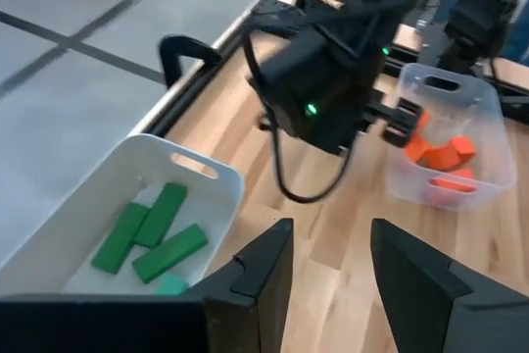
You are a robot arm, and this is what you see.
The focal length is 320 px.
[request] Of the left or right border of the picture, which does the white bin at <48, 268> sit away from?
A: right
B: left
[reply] A
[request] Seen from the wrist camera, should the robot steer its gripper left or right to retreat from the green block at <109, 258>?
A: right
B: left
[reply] A
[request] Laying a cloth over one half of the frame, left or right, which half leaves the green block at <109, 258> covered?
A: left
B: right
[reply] A
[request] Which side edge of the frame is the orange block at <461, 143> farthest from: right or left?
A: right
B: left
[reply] B
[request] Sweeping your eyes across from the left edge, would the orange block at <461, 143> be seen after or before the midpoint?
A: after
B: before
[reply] A
